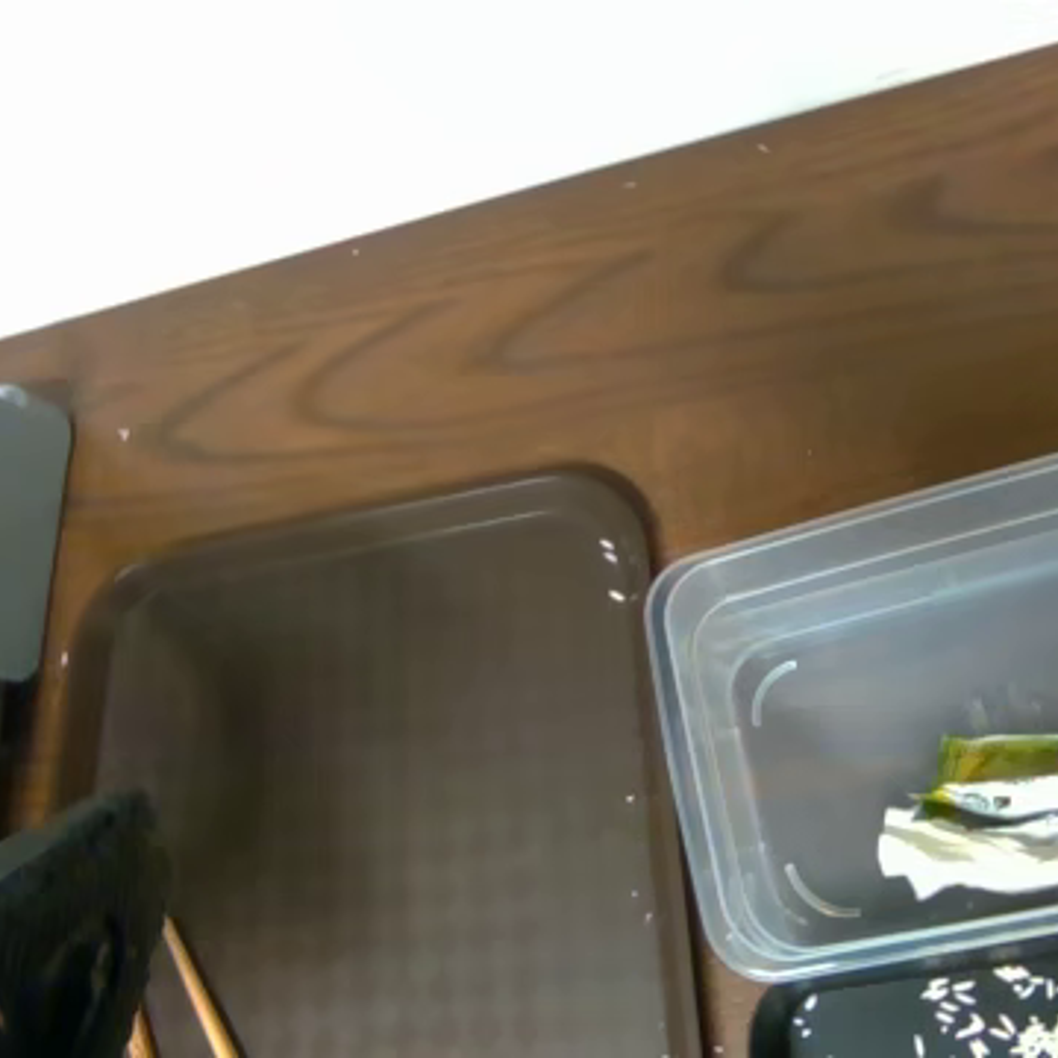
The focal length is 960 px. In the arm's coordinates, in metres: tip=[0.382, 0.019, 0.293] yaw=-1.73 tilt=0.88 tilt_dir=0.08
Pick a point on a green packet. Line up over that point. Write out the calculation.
Green packet: pixel (1006, 753)
Going straight down, the gripper lands at: (834, 930)
Gap right in the picture ≈ 0.066 m
Gap up in the picture ≈ 0.058 m
Picture right, in the arm's axes = (cos(yaw), sin(yaw)) = (cos(-1.73), sin(-1.73)) = (-0.159, -0.987)
Picture up, in the arm's axes = (-sin(yaw), cos(yaw)) = (0.987, -0.159)
Move = gap right * picture right + gap up * picture up = 0.066 * (-0.159, -0.987) + 0.058 * (0.987, -0.159) = (0.047, -0.074) m
Goal = tip + move = (0.382, 0.019) + (0.047, -0.074) = (0.429, -0.055) m
Length of the move = sqrt(0.047^2 + (-0.074)^2) = 0.088 m
Lined up before the move (within 0.02 m)? 0.088 >= 0.02, so no
